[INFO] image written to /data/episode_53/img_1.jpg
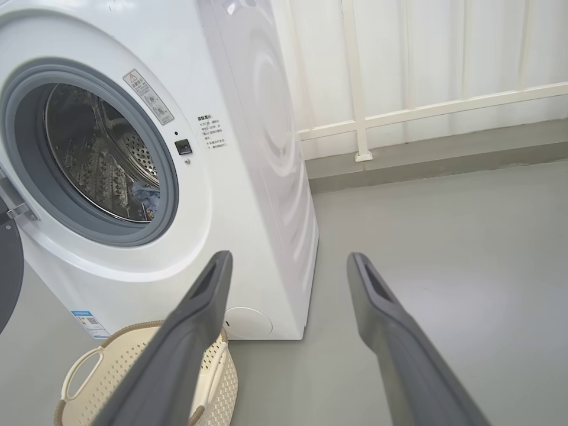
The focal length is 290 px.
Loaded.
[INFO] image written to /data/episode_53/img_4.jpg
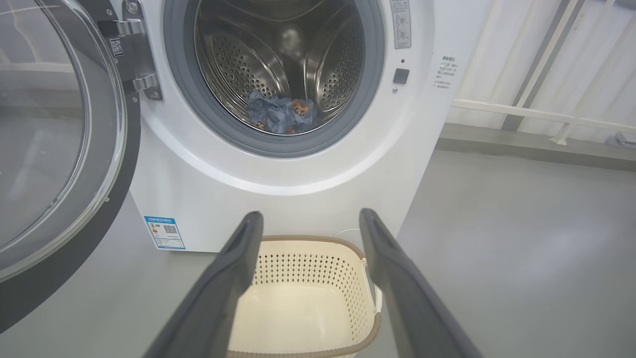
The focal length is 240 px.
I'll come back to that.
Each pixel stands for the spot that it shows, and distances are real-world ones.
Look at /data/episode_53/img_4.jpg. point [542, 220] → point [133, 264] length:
1.264 m
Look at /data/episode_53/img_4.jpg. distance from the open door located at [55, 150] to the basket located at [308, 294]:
0.490 m
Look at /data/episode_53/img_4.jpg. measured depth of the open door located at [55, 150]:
0.238 m
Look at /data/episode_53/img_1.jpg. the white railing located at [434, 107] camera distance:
1.048 m
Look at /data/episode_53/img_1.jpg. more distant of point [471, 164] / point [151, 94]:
point [471, 164]
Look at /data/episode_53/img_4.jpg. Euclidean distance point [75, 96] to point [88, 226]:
0.162 m
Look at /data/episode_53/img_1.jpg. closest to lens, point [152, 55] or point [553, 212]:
point [152, 55]
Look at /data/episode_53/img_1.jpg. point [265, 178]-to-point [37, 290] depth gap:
0.575 m
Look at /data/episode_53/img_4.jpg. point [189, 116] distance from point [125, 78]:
0.102 m
